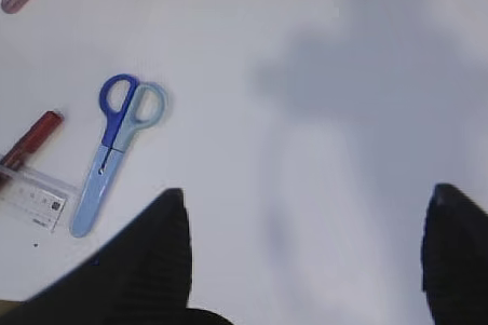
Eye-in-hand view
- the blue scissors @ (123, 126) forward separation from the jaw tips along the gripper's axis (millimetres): 251
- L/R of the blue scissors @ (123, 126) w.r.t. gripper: left
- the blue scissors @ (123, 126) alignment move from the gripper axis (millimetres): left by 129; down by 114
